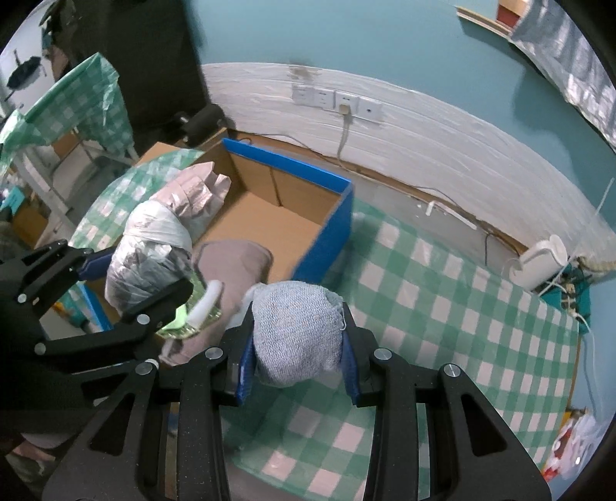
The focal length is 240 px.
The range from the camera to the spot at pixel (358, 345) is 8.2 centimetres.
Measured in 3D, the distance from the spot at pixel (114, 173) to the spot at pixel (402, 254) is 151.8 centimetres.
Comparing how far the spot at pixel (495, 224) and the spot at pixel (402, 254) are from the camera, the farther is the spot at pixel (495, 224).
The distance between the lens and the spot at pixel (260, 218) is 37.8 centimetres.
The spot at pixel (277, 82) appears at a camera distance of 74.9 centimetres.
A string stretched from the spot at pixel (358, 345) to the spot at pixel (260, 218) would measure 31.9 centimetres.
